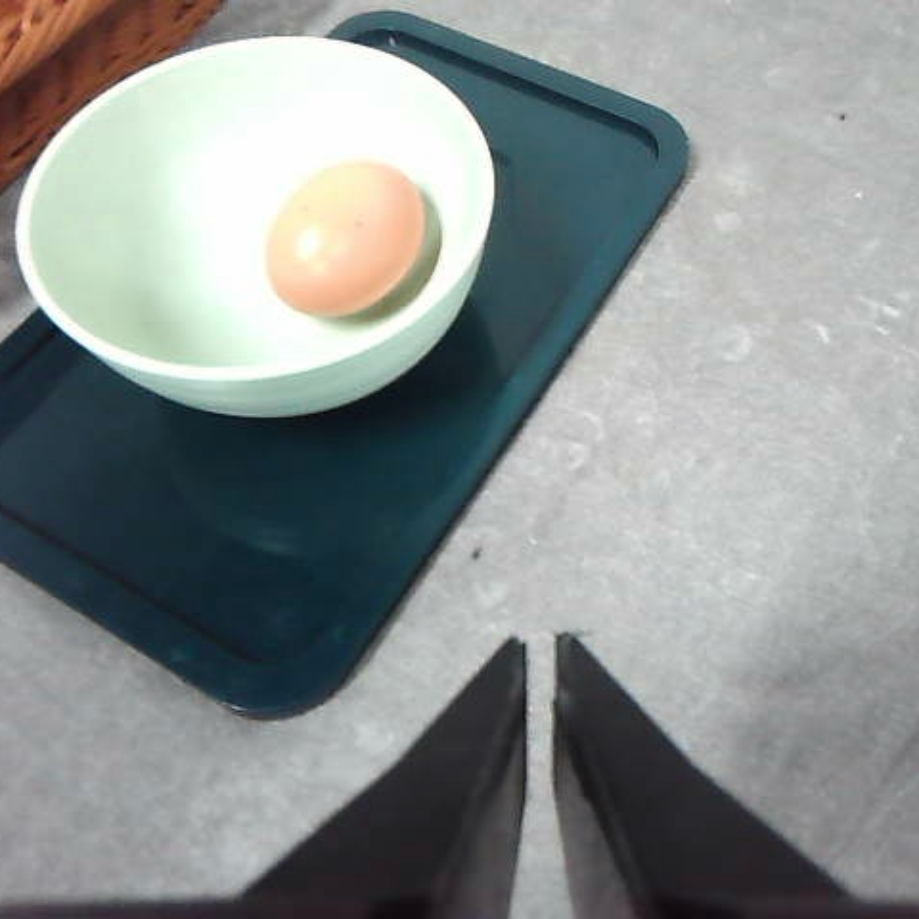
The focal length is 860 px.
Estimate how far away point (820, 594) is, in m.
0.257
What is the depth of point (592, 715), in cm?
9.9
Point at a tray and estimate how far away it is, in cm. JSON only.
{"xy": [247, 550], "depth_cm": 25.6}
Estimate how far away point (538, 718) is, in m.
0.239
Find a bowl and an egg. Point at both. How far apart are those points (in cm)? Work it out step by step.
Bowl: pixel (154, 196), depth ~ 27.5 cm
Egg: pixel (345, 238), depth ~ 26.4 cm
Gap across the image ~ 6.5 cm
Depth gap = 27.5 - 26.4 = 1.1 cm
Straight-line distance = sqrt(gap across the image**2 + depth gap**2) = sqrt(6.5**2 + 1.1**2) = 6.6 cm
